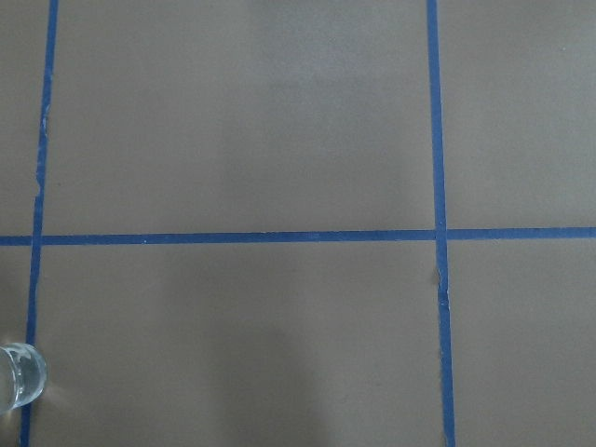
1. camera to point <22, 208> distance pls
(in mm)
about 441mm
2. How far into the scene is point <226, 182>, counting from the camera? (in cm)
about 43.0cm
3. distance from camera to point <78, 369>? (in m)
about 0.420m
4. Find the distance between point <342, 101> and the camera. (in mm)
about 432mm
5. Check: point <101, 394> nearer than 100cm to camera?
yes
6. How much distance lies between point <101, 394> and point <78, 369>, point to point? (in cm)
about 3.3cm
